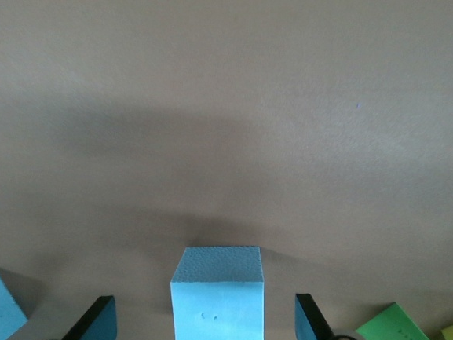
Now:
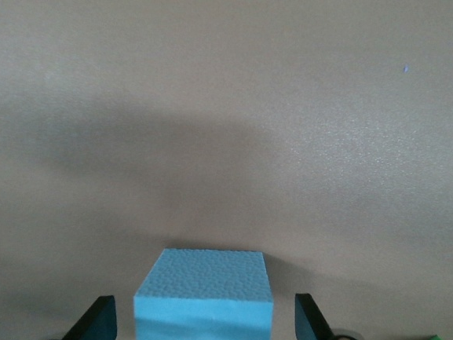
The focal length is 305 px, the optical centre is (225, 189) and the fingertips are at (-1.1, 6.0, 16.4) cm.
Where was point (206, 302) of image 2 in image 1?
[219, 284]
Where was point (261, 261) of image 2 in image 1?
[258, 254]
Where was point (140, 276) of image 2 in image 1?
[171, 268]
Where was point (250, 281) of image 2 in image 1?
[249, 268]
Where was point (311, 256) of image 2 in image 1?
[297, 246]
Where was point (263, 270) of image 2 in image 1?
[259, 260]
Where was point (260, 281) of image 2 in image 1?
[256, 268]
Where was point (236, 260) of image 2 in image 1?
[240, 253]
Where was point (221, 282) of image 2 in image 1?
[228, 270]
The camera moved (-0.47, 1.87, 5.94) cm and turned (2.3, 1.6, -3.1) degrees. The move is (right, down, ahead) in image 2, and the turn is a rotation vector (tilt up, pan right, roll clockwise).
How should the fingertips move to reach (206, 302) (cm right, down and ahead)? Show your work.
Same point in image 1: (219, 284)
Lens distortion: small
With the camera's turn undone = (219, 284) rotated by (-2.3, -1.6, 3.1) degrees = (205, 297)
Shift in y = 297 - 302 = -5 px, too small to triangulate
Depth ~ 12.9 cm
Right of the camera = (x - centre x) * depth / focal length = (206 - 225) * 12.9 / 305 = -0.8 cm
Down from the camera = (y - centre y) * depth / focal length = (302 - 189) * 12.9 / 305 = 4.8 cm
Offset = (right, down, depth) - fingertips = (-0.8, 4.8, 12.9) - (-1.1, 6.0, 16.4) = (0.3, -1.2, -3.5) cm
If I closed now, would that point be between the fingertips? maybe
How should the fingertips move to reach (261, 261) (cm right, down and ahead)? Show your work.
Same point in image 1: (258, 254)
Lens distortion: small
With the camera's turn undone = (258, 254) rotated by (-2.3, -1.6, 3.1) degrees = (246, 268)
Shift in x = 246 - 261 = -15 px
Pixels from centre = 246 - 225 = 21 px
Depth = (focal length * move right - pixels from centre * move ahead) / shift = (305 * (-0.47) - 21 * 5.94) / (-15) = (-143.35 - 124.74) / (-15) = -268.09 / (-15) = 17.9 cm
Right of the camera = (x - centre x) * depth / focal length = (261 - 225) * 17.9 / 305 = 2.1 cm
Down from the camera = (y - centre y) * depth / focal length = (261 - 189) * 17.9 / 305 = 4.2 cm
Offset = (right, down, depth) - fingertips = (2.1, 4.2, 17.9) - (-1.1, 6.0, 16.4) = (3.2, -1.8, 1.5) cm
If I closed now, would that point be between the fingertips? no
